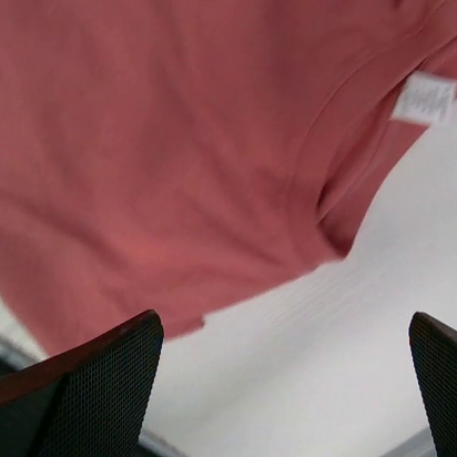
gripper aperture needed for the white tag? About 3.1 centimetres
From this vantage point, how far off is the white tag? About 25.0 centimetres
